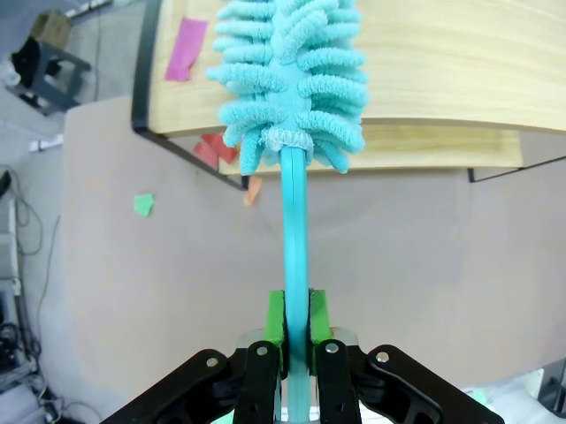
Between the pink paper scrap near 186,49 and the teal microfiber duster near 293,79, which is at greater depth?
The pink paper scrap.
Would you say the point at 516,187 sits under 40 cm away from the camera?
No.
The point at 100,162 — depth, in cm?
54.5 cm.
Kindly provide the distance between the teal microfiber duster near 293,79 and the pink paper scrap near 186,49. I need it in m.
0.110 m.
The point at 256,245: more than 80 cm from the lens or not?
No.
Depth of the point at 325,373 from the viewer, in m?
0.094 m.
